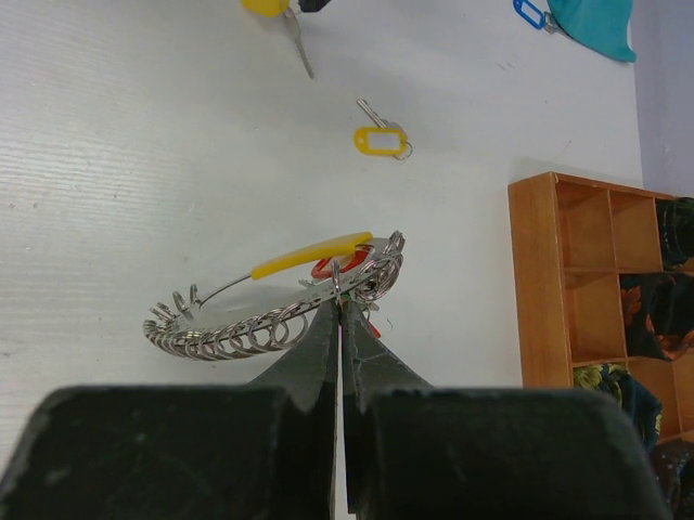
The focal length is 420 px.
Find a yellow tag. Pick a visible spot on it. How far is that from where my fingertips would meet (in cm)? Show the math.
Where the fingertips would meet: at (341, 309), depth: about 14.9 cm
Yellow tag: at (372, 141), depth: about 34.1 cm
Ahead = object depth - fingertip depth = 34.1 - 14.9 = 19.2 cm
Right of the fingertips: about 2.3 cm
Down from the fingertips: about -11.4 cm
Distance = sqrt(ahead^2 + right^2 + down^2) = sqrt(19.2^2 + 2.3^2 + (-11.4)^2) = 22.4 cm
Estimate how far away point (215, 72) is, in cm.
28.9
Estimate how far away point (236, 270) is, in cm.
28.1
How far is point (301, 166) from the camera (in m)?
0.312
